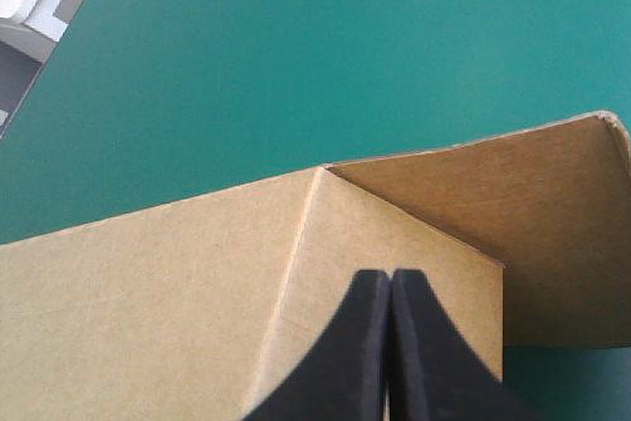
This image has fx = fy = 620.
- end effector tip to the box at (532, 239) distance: 13cm
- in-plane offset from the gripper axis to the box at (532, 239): 6cm right / 4cm down
